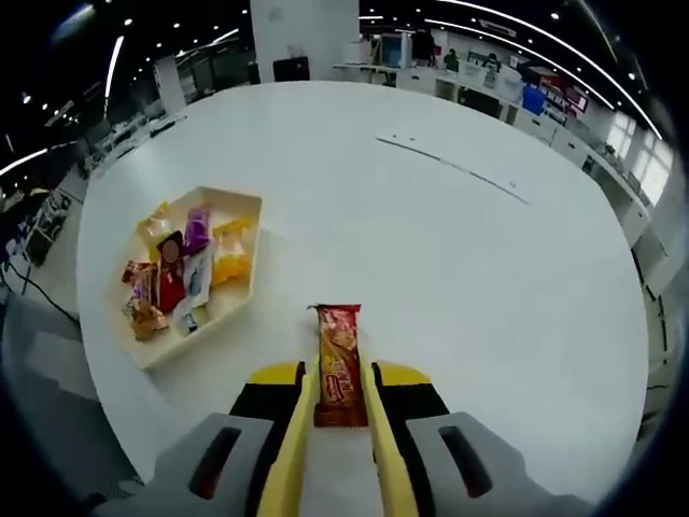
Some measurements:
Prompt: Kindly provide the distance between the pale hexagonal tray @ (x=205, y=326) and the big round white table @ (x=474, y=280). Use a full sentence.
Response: The distance of the pale hexagonal tray @ (x=205, y=326) from the big round white table @ (x=474, y=280) is about 0.234m.

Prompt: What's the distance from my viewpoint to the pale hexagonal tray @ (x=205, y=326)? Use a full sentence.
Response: Along the camera's viewing axis, the pale hexagonal tray @ (x=205, y=326) is 0.141m out.

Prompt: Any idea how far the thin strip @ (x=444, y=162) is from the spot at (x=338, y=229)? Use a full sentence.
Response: Taking depth into account, the thin strip @ (x=444, y=162) and the spot at (x=338, y=229) are 0.237m apart.

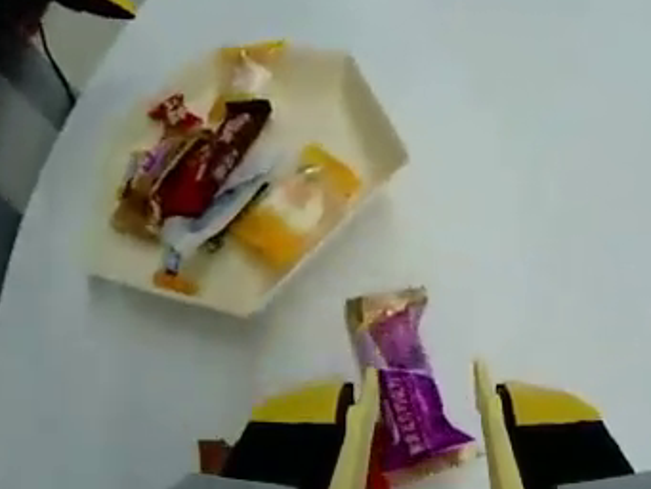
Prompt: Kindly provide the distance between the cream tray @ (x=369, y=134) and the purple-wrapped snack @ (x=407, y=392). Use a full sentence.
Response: The distance of the cream tray @ (x=369, y=134) from the purple-wrapped snack @ (x=407, y=392) is about 0.152m.

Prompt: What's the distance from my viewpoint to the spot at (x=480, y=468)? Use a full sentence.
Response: Along the camera's viewing axis, the spot at (x=480, y=468) is 0.149m out.

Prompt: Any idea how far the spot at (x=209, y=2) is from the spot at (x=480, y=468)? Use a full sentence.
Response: Taking depth into account, the spot at (x=209, y=2) and the spot at (x=480, y=468) are 0.538m apart.

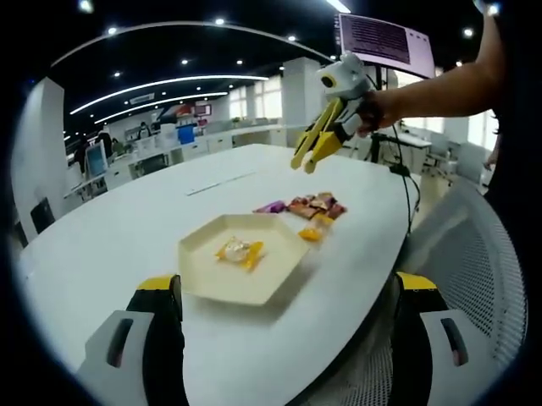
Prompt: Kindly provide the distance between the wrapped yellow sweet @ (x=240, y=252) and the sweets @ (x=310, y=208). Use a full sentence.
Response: The distance of the wrapped yellow sweet @ (x=240, y=252) from the sweets @ (x=310, y=208) is about 0.191m.

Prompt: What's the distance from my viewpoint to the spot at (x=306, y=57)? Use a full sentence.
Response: Along the camera's viewing axis, the spot at (x=306, y=57) is 3.392m out.

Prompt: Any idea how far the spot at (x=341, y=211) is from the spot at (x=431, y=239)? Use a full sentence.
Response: Taking depth into account, the spot at (x=341, y=211) and the spot at (x=431, y=239) are 0.220m apart.

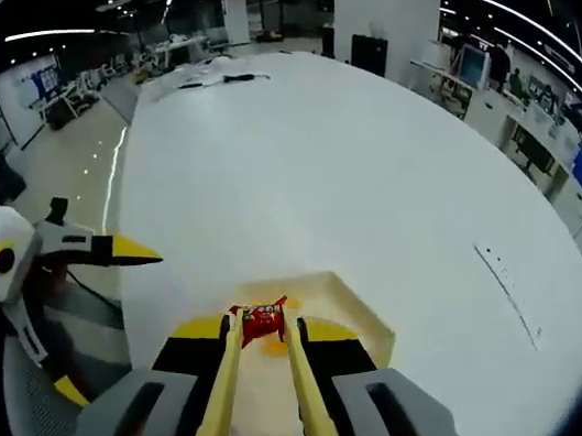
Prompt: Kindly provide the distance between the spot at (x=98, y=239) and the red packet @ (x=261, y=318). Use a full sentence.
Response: The distance of the spot at (x=98, y=239) from the red packet @ (x=261, y=318) is about 0.162m.

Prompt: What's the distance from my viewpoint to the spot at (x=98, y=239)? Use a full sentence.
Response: Along the camera's viewing axis, the spot at (x=98, y=239) is 0.154m out.

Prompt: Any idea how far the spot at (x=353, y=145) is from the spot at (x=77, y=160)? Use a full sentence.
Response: Taking depth into account, the spot at (x=353, y=145) and the spot at (x=77, y=160) are 3.778m apart.

